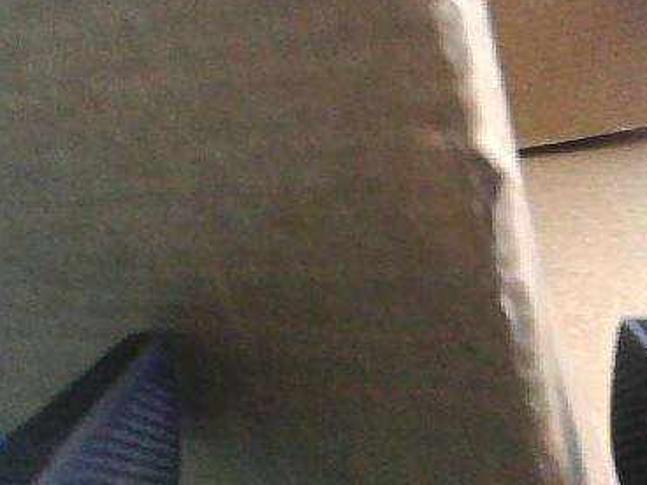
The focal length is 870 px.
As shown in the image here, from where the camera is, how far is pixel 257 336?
11.7 centimetres

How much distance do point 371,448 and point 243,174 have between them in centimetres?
4.0

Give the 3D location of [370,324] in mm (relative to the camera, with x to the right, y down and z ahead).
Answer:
(6, 10, 106)

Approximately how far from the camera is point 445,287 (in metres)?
0.10

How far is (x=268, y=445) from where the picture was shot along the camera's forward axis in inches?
4.97

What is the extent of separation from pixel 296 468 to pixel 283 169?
0.05 metres

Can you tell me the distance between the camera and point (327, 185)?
0.10m

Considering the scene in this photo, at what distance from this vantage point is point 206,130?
10.4cm

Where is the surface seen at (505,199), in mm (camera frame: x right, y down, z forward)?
(19, -4, 90)

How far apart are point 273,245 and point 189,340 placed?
0.077 ft

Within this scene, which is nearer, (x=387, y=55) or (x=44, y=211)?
(x=387, y=55)

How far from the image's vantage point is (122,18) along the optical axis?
0.10 metres

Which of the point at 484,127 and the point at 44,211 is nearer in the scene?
the point at 484,127

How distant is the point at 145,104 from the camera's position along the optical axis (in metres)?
0.11

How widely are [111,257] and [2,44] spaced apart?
31 millimetres

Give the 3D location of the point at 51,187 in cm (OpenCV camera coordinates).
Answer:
(-3.7, -0.8, 12.2)

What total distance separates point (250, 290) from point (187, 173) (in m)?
0.02

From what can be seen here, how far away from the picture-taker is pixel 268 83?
0.10 metres

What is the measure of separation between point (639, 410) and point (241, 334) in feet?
0.17

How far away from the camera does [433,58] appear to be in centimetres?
8.7
